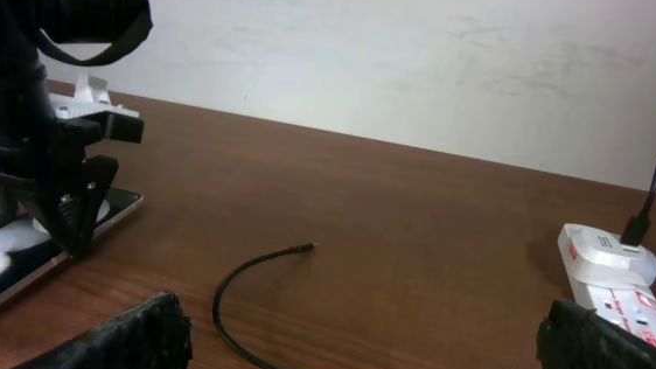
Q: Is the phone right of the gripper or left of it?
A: left
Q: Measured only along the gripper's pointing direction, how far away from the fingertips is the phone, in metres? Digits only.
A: 0.166
